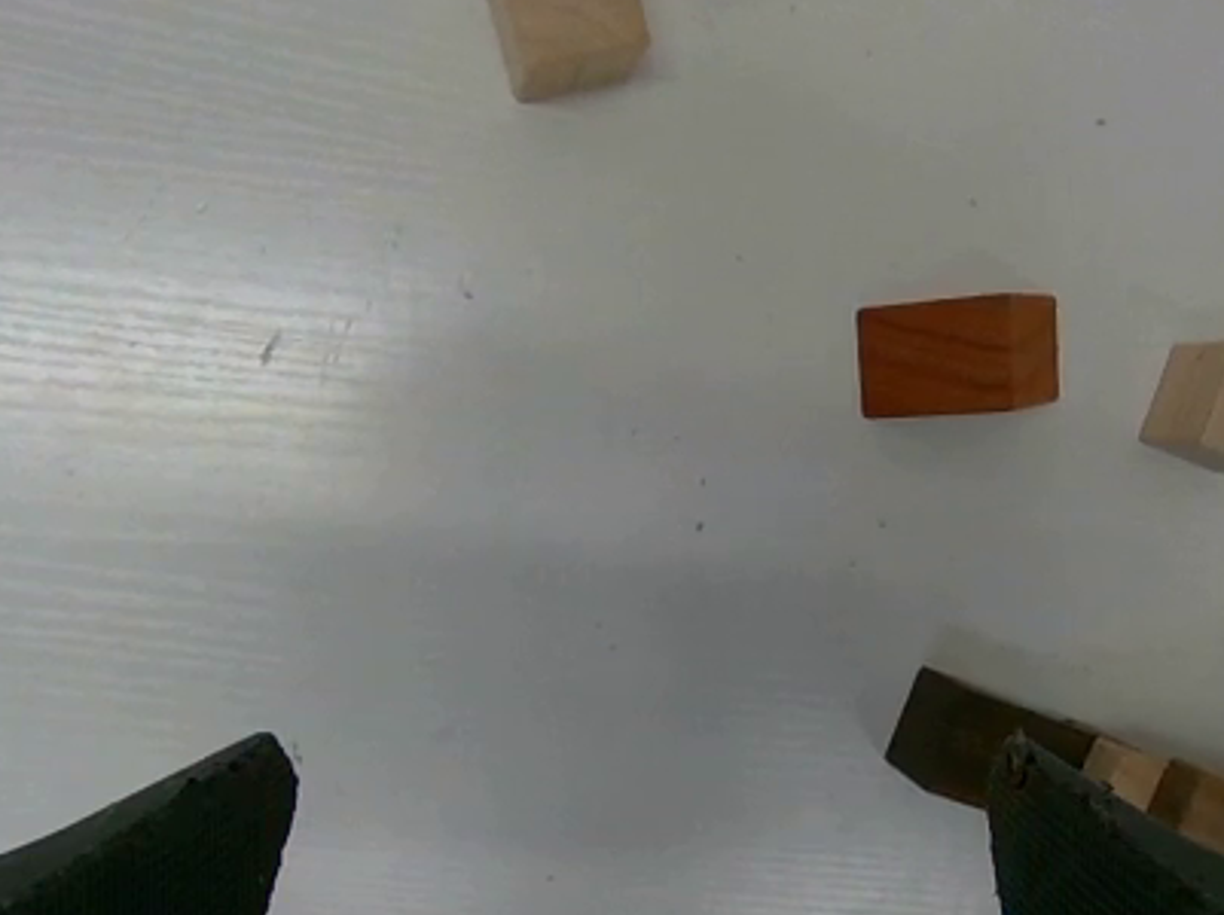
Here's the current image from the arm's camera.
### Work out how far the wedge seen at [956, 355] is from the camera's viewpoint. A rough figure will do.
The depth is 12 in.

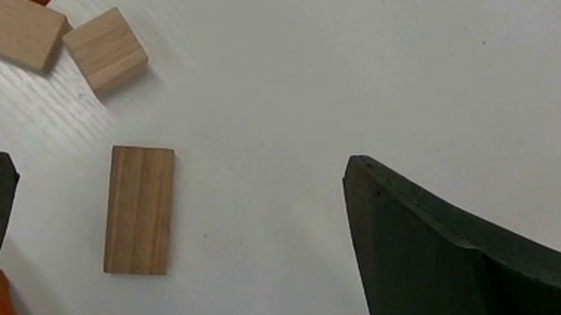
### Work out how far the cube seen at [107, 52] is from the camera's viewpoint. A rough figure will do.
The depth is 11 in.

